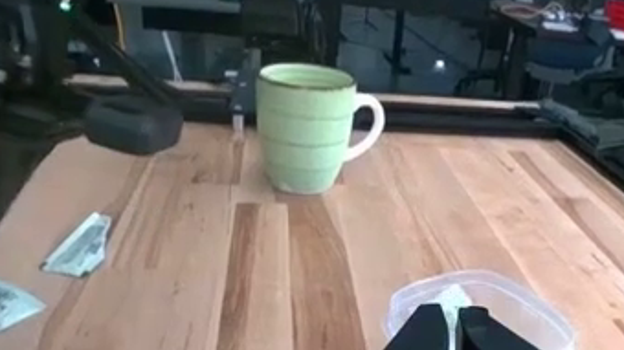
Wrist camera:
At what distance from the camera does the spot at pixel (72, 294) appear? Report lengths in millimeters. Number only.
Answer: 396
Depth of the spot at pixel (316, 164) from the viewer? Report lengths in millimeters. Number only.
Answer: 545
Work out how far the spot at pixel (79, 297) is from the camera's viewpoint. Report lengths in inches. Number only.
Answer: 15.4
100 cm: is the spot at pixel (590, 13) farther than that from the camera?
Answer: yes
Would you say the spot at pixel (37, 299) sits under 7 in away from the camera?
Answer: no
